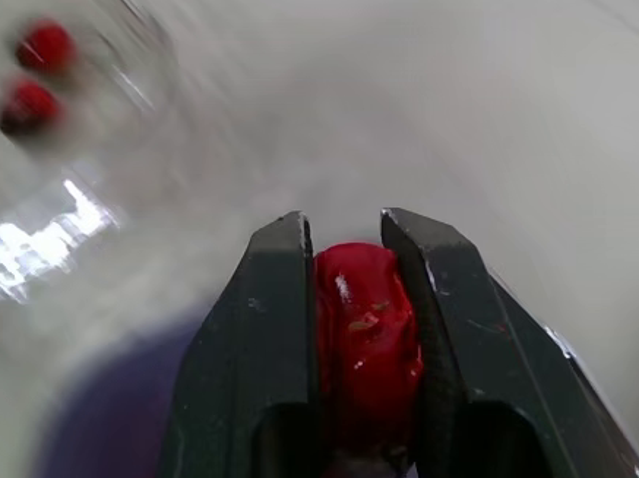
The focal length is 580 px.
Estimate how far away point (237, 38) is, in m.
0.310
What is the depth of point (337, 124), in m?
0.283
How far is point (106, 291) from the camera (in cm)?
25.8
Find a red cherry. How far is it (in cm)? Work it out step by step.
Location: (47, 48)
Endpoints: (23, 35), (71, 63)
Span in the image = sqrt((71 - 23)^2 + (63 - 35)^2) = 56 px
Actual span: about 2.7 cm
Distance from the camera = focal length * actual span / span in the image = 580 * 2.7 / 56 = 28.0 cm
